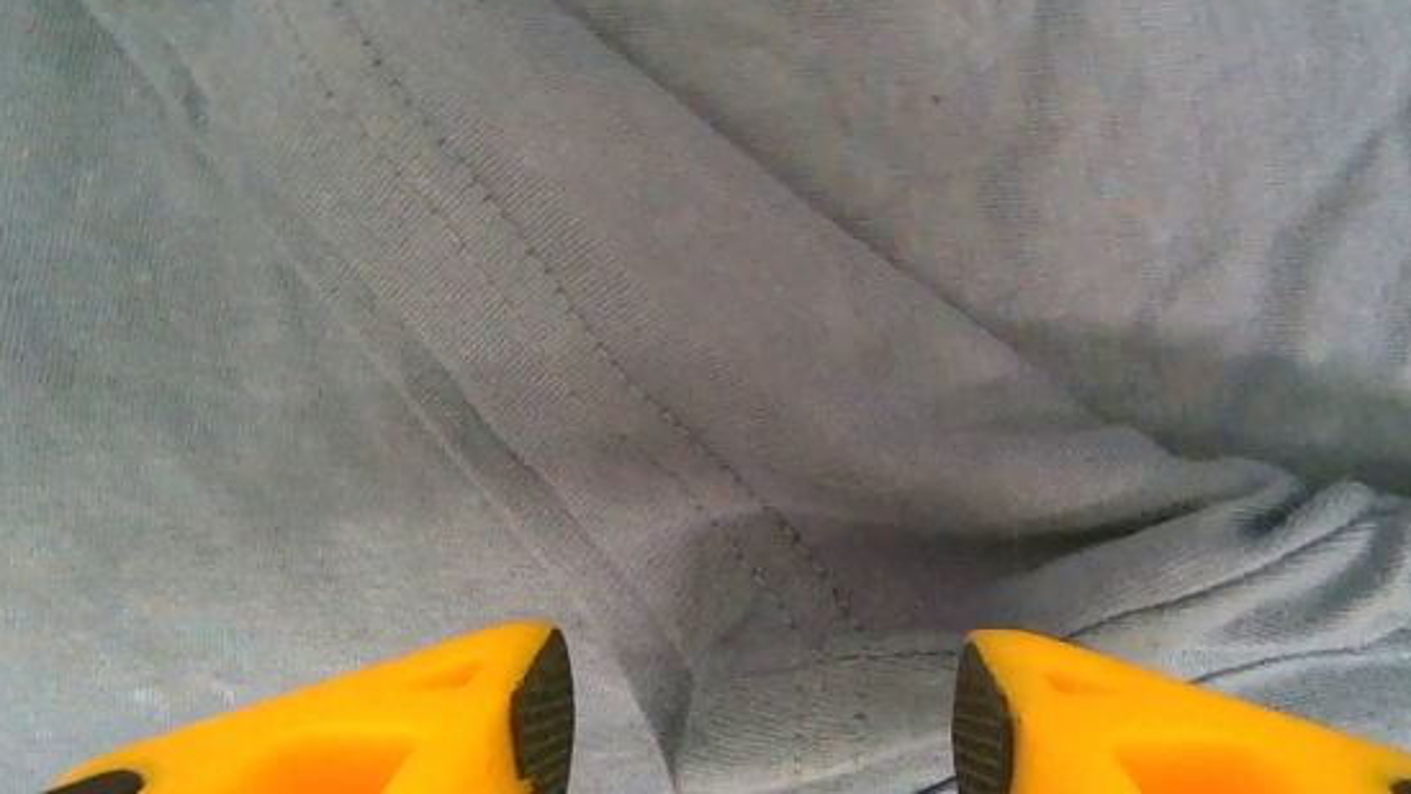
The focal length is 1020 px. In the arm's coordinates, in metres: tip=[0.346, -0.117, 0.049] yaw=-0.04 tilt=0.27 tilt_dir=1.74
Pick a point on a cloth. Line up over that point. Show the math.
Cloth: pixel (767, 186)
Spot straight below the gripper: (774, 564)
Offset right in the image: about -0.001 m
Offset up in the image: about 0.043 m
Image right, in the arm's axes = (cos(yaw), sin(yaw)) = (cos(-0.04), sin(-0.04)) = (0.999, -0.040)
Image up, in the arm's axes = (-sin(yaw), cos(yaw)) = (0.040, 0.999)
Move = offset right * image right + offset up * image up = -0.001 * (0.999, -0.040) + 0.043 * (0.040, 0.999) = (0.001, 0.043) m
New position = tip + move = (0.346, -0.117) + (0.001, 0.043) = (0.347, -0.074) m
Length of the move = sqrt(0.001^2 + 0.043^2) = 0.043 m
Lined up already (within 0.02 m)? 0.043 >= 0.02, so no
